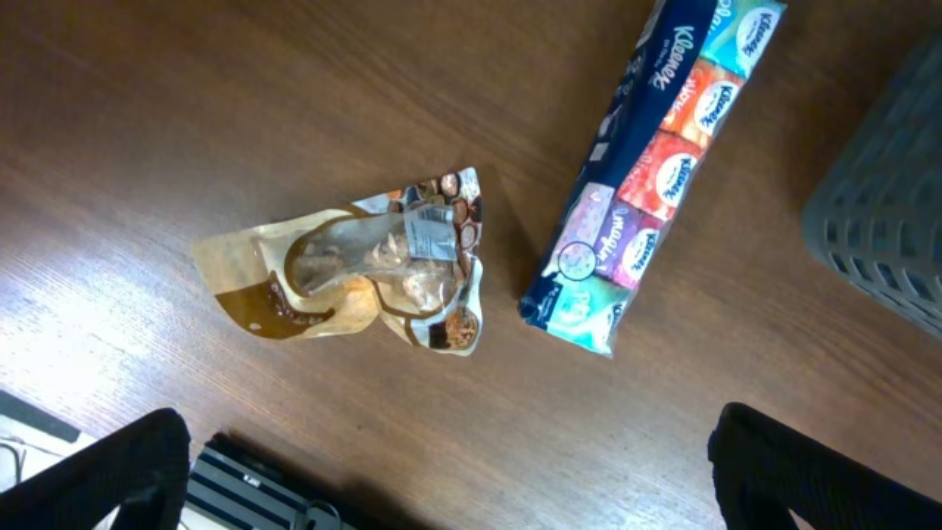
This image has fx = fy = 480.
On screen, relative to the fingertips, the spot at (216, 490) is lower.
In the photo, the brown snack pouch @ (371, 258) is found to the left of the gripper.
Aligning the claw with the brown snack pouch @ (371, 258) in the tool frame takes 76 mm to the left and 80 mm down.
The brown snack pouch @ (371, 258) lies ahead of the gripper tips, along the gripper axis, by 253 mm.
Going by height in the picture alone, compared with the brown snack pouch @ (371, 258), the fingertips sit lower.
